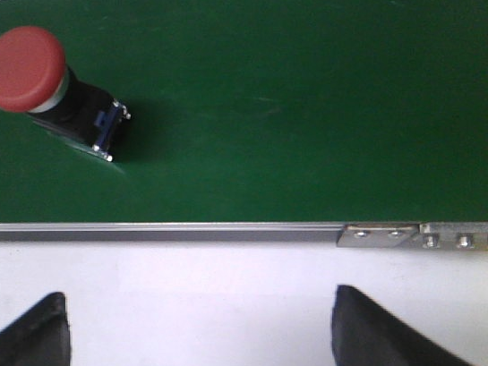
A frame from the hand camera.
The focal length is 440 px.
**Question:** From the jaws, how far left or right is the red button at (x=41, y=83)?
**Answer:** 2.5 in to the left

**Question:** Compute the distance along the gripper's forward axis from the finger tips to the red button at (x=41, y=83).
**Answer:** ~3.1 in

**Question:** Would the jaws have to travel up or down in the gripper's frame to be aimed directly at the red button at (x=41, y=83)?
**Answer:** up

